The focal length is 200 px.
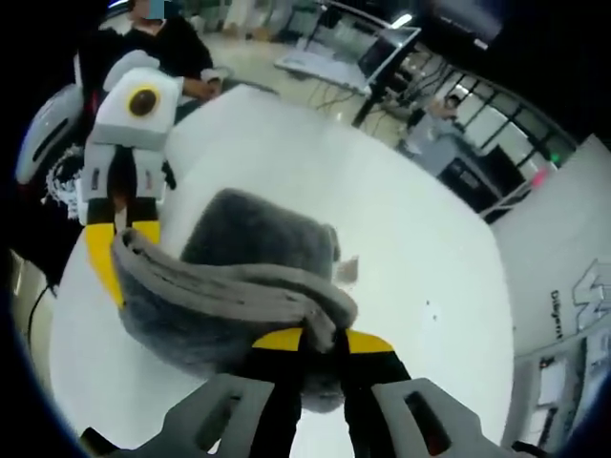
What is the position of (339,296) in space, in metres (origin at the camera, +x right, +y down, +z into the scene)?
(0.013, 0.036, 0.121)

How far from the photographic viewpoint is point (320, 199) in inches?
13.68

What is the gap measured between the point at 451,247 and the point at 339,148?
393 mm

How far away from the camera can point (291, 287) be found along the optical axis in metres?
0.121

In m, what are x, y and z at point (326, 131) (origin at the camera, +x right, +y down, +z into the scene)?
(0.023, -0.282, 0.483)

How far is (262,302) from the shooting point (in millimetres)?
111

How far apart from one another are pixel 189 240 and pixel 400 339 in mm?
333

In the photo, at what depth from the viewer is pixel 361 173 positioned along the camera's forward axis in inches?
17.36

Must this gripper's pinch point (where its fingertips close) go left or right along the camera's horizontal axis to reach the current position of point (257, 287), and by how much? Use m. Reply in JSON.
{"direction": "left", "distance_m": 0.048}

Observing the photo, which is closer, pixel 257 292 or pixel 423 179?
pixel 257 292

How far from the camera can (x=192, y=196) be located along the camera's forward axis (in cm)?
25.4

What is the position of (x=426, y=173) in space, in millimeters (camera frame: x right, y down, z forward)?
(387, -232, 628)

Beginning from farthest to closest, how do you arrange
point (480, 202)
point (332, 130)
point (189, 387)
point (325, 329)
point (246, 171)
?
point (480, 202) > point (332, 130) > point (246, 171) > point (189, 387) > point (325, 329)

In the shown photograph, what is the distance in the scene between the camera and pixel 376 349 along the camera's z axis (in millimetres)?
84

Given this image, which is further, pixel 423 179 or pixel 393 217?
pixel 423 179

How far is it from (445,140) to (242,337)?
99.34 inches

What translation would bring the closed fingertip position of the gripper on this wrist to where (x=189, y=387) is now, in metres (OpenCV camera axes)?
(-0.152, 0.109, 0.014)

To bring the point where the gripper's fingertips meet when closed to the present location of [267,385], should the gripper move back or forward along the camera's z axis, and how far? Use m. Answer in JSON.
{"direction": "back", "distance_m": 0.069}

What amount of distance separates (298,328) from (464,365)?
455 mm

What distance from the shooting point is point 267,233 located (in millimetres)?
246

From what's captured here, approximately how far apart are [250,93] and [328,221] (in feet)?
1.549

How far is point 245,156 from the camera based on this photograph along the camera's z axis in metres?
0.330

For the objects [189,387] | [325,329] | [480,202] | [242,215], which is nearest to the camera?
[325,329]

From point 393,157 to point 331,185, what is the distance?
31.9 cm

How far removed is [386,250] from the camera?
352mm

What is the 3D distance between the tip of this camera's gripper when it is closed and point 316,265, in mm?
125

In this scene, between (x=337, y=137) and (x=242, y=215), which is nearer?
(x=242, y=215)
